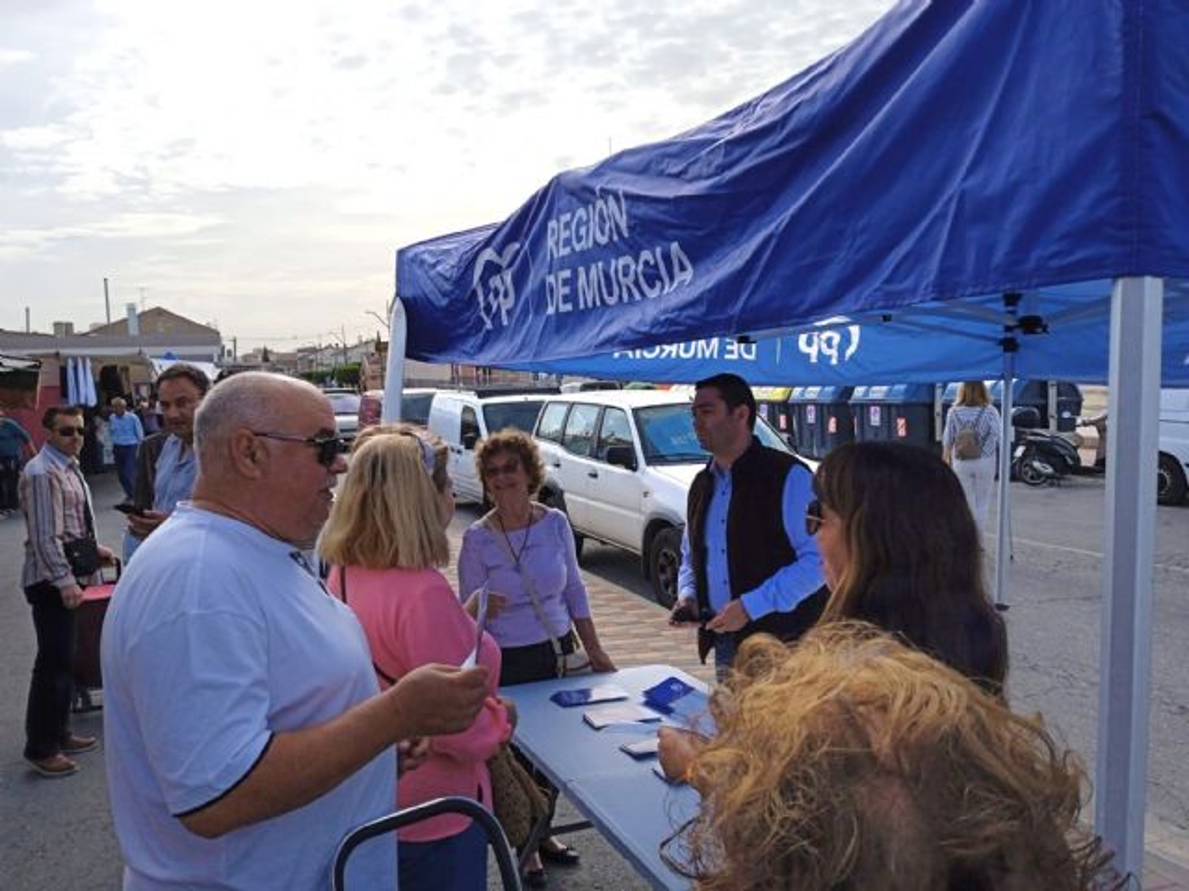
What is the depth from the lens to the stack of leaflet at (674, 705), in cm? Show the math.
Edge pixels: (644, 691), (713, 729)
Physical size across the view: about 27.5 cm
Size in pixels = sqrt((713 - 644)^2 + (729 - 691)^2) = 79 px
Focal length: about 930 px
Depth = focal length * physical size / size in pixels = 930 * 27.5 / 79 = 323.7 cm
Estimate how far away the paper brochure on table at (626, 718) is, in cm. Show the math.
Edge pixels: (583, 720), (656, 713)
Physical size across the view: about 23.7 cm
Size in pixels = sqrt((656 - 583)^2 + (720 - 713)^2) = 73 px
Depth = focal length * physical size / size in pixels = 930 * 23.7 / 73 = 301.9 cm
